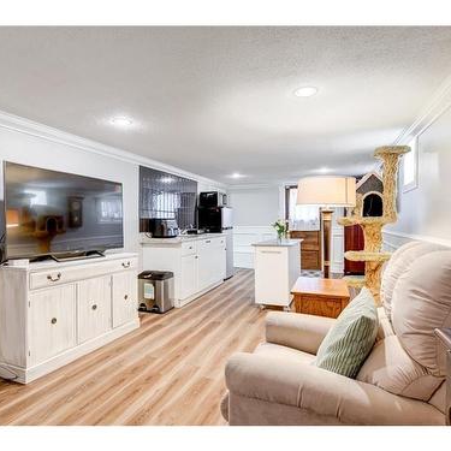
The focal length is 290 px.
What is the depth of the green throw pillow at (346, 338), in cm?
118.3
